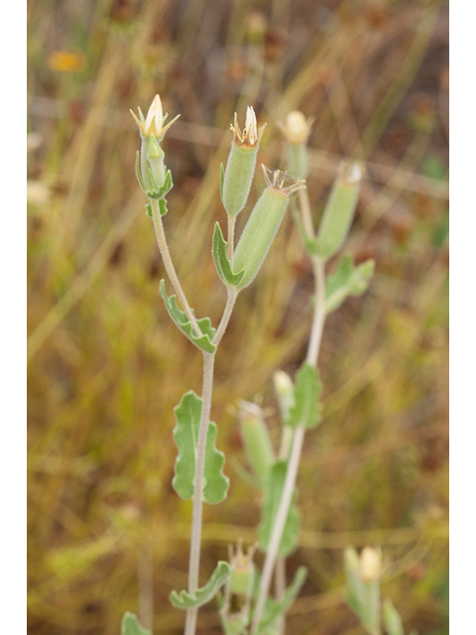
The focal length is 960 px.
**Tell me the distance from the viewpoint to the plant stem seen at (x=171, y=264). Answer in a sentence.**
The camera sees the plant stem seen at (x=171, y=264) at a depth of 18.9 centimetres.

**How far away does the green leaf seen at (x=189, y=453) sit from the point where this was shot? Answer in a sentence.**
Relative to the camera, the green leaf seen at (x=189, y=453) sits at a depth of 22.2 centimetres.

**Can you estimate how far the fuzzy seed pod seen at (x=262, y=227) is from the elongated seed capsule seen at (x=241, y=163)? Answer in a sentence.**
The distance from the elongated seed capsule seen at (x=241, y=163) to the fuzzy seed pod seen at (x=262, y=227) is 1.6 centimetres.

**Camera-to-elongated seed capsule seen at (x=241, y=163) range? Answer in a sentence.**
The elongated seed capsule seen at (x=241, y=163) has a depth from the camera of 18.8 centimetres.

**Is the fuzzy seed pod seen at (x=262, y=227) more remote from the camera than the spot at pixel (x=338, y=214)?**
no

